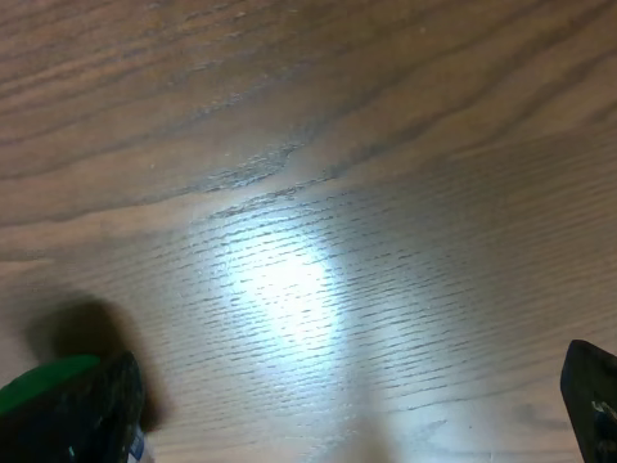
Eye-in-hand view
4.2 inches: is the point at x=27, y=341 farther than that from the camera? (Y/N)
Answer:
Y
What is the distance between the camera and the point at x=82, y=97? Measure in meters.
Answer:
The camera is 0.198 meters from the point at x=82, y=97.
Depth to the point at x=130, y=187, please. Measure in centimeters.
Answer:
The depth is 21.6 centimeters.
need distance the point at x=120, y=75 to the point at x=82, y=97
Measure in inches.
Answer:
approx 0.8 inches
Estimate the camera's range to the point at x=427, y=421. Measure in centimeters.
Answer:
Roughly 27.8 centimeters.
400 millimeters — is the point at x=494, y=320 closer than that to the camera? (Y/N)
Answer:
Y
